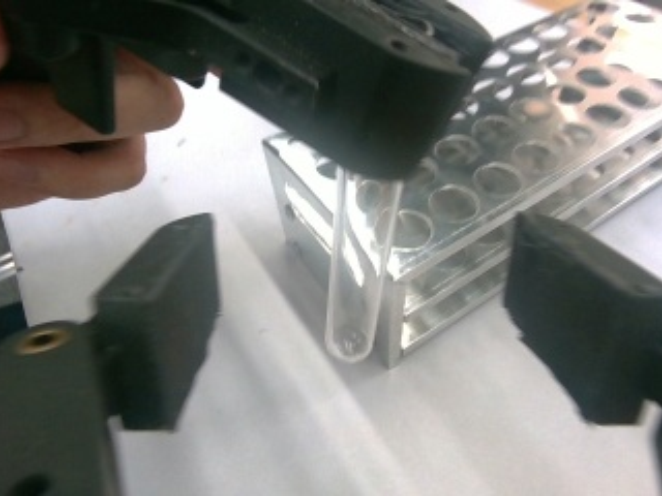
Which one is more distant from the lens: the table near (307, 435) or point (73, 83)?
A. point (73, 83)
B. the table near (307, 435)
B. the table near (307, 435)
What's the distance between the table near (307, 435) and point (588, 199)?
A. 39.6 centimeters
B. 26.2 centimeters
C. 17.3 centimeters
C. 17.3 centimeters
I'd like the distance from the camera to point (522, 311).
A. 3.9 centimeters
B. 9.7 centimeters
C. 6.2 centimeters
B. 9.7 centimeters
